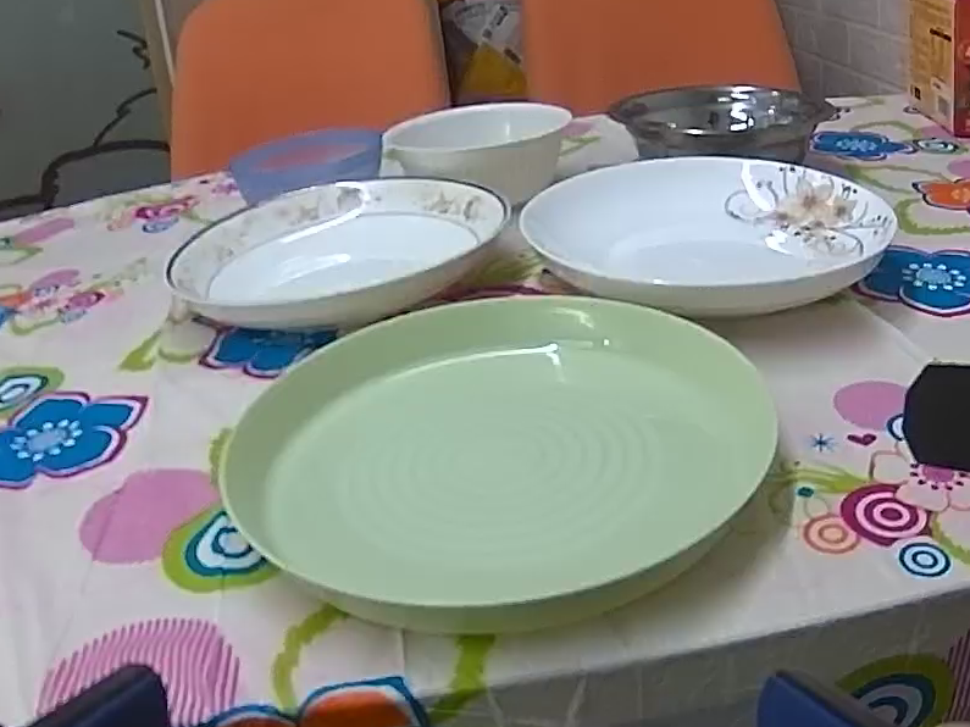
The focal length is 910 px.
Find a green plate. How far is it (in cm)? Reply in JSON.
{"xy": [508, 465], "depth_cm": 30.2}
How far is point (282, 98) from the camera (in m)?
1.06
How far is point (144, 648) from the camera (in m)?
0.24
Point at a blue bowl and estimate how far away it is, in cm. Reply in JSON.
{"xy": [264, 173], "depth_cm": 51.4}
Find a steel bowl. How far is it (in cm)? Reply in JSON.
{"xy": [752, 134], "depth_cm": 48.0}
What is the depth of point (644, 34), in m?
1.08
